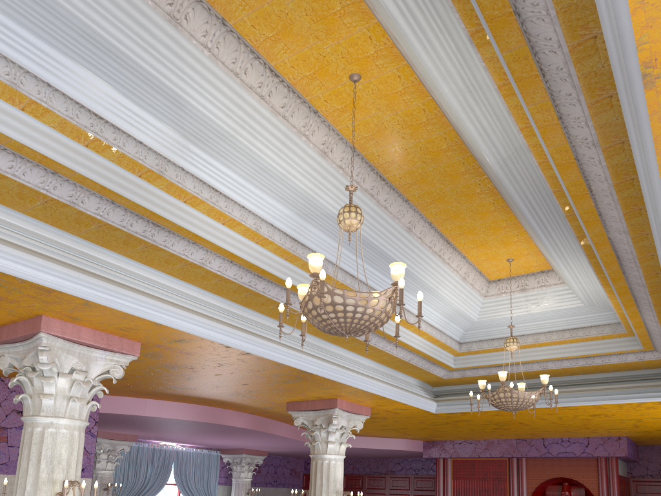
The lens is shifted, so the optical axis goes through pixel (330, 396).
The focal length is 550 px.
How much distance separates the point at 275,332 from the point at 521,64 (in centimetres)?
434

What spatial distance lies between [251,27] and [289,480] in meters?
16.7

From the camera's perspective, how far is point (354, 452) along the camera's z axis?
16.2 m

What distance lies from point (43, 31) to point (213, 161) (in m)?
1.46

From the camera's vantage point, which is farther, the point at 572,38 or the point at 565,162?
the point at 565,162

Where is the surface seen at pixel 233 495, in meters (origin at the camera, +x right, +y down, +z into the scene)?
(-2.91, 2.95, 16.58)

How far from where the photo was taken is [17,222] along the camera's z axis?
429 cm

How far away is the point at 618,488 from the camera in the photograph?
12.7 m

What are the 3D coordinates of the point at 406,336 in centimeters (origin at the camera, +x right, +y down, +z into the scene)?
(108, -85, 789)

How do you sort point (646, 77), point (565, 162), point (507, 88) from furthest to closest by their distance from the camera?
point (565, 162)
point (507, 88)
point (646, 77)

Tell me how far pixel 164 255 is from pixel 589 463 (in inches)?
454

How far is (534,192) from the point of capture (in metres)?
4.90

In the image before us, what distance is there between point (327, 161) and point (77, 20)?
2.30m

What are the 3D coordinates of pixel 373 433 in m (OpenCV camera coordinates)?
(1.06, 0.90, 13.66)

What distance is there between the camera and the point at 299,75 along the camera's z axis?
169 inches

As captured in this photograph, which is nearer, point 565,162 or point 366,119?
point 565,162

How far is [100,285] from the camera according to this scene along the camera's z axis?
4527 millimetres

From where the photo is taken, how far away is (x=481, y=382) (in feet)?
24.2

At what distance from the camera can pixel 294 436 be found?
42.0 feet

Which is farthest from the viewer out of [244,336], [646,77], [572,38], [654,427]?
[654,427]

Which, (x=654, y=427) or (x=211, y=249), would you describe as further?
(x=654, y=427)

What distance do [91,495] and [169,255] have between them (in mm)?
9364

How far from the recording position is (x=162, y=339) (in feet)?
18.6
